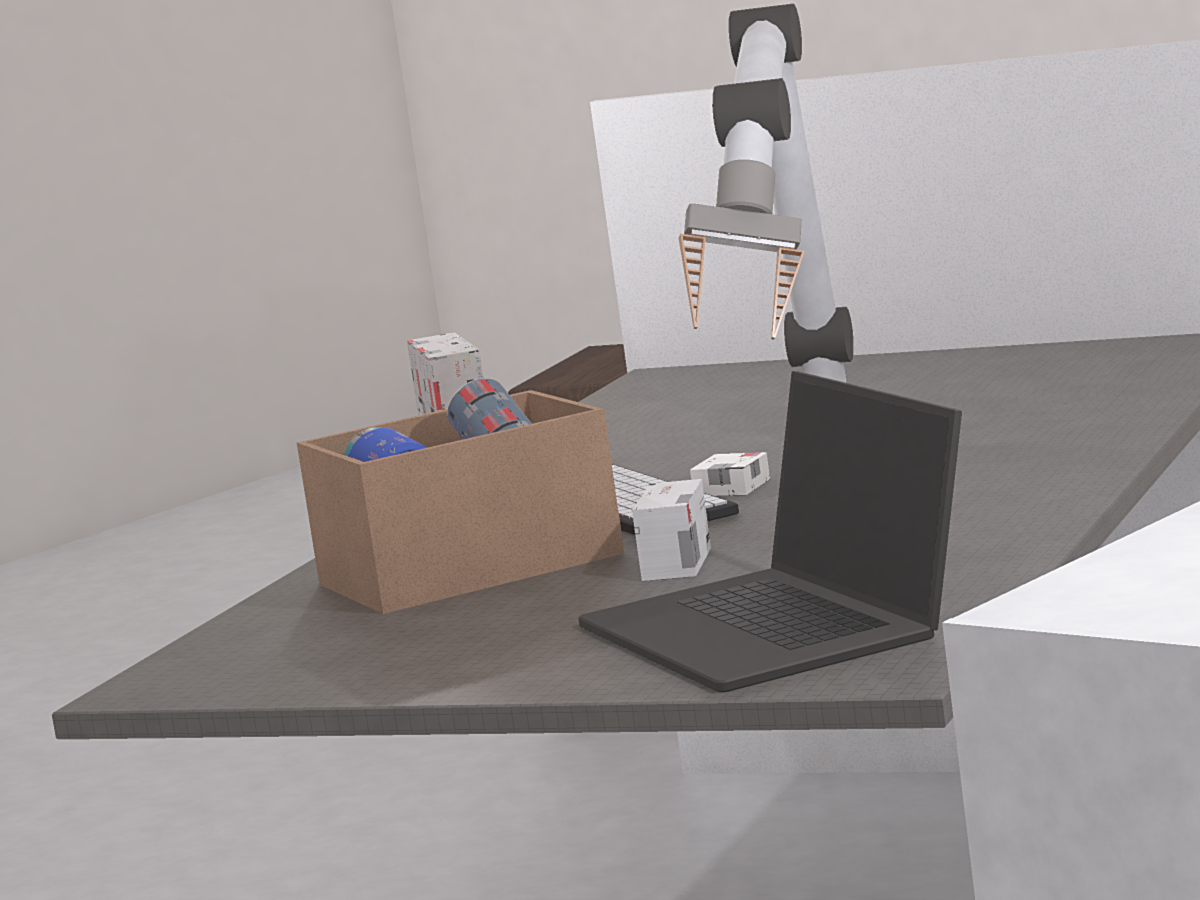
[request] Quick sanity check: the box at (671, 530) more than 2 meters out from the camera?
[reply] yes
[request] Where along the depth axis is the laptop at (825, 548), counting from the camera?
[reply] approximately 3.23 meters
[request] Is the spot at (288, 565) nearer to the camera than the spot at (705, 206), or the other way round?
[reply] the spot at (705, 206)
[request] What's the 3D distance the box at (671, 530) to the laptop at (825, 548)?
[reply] approximately 0.22 meters
